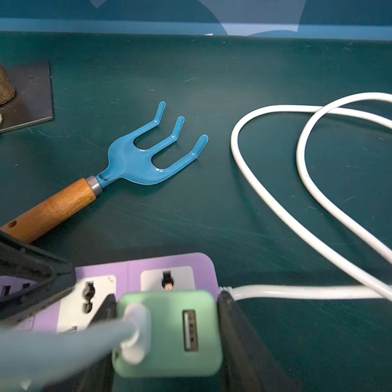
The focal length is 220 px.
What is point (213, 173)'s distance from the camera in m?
0.227

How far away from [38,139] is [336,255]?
0.998 feet

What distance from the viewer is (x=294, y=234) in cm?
20.1

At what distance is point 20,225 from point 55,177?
0.064 m

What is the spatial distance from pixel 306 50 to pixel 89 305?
43.6 centimetres

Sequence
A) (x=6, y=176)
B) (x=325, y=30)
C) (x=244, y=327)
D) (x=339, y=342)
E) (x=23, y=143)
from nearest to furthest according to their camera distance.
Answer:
(x=244, y=327) → (x=339, y=342) → (x=6, y=176) → (x=23, y=143) → (x=325, y=30)

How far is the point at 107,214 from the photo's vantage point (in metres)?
0.192

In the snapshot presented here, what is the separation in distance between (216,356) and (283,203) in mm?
162

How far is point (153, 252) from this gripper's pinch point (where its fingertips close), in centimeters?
8.6

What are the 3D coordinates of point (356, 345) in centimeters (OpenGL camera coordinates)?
(10.0, -8.9, -16.5)

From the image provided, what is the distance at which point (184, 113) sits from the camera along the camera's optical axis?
0.889ft

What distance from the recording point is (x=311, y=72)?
33.4 centimetres

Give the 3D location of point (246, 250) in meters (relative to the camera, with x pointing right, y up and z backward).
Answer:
(0.039, -0.040, -0.189)

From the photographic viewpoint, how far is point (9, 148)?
0.220 meters

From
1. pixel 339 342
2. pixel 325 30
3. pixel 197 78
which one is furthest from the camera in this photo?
pixel 325 30

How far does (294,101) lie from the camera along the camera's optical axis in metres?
0.297

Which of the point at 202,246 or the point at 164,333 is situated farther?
the point at 202,246

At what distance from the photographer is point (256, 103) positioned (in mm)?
290

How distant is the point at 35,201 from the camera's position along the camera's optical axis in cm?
19.1

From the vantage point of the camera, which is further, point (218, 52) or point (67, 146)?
point (218, 52)

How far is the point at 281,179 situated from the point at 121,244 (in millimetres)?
161

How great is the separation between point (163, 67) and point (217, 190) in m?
0.217

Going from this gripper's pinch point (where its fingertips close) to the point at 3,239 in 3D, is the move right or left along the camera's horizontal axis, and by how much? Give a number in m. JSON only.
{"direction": "left", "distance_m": 0.083}

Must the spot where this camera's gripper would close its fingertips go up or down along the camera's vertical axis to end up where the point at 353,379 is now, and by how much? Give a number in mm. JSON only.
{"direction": "down", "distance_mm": 58}

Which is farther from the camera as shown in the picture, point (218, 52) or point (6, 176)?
point (218, 52)

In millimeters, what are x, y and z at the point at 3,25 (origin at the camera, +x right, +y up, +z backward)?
(-386, 319, -371)

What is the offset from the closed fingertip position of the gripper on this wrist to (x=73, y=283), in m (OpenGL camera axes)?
(-0.062, -0.005, -0.032)
